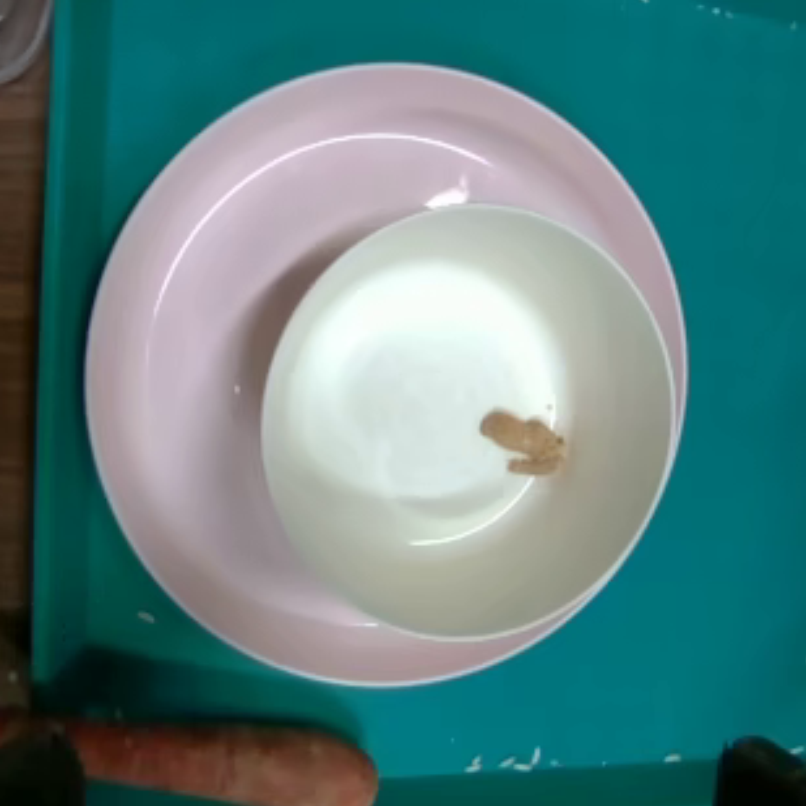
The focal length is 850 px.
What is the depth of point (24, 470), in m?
0.25
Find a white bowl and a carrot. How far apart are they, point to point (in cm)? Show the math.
White bowl: pixel (470, 319), depth ≈ 26.9 cm
Carrot: pixel (290, 770), depth ≈ 25.9 cm
Difference across the image ≈ 15.0 cm
Depth difference = 26.9 - 25.9 = 1.0 cm
Straight-line distance = √(difference across the image² + depth difference²) = √(15.0² + 1.0²) = 15.0 cm
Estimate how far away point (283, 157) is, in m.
0.24
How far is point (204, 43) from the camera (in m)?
0.24
